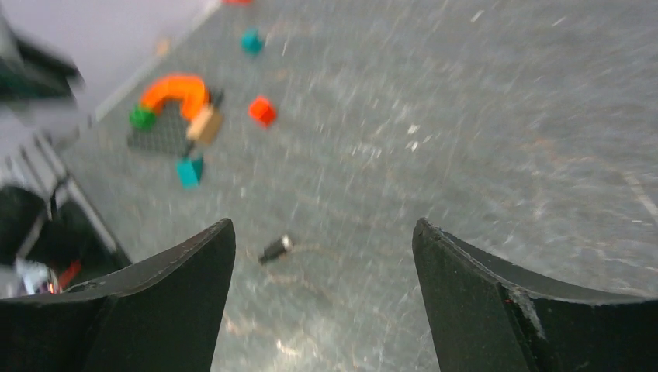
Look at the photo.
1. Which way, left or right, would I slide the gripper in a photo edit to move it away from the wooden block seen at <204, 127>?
Right
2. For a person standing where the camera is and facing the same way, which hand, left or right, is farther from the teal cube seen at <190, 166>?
Right
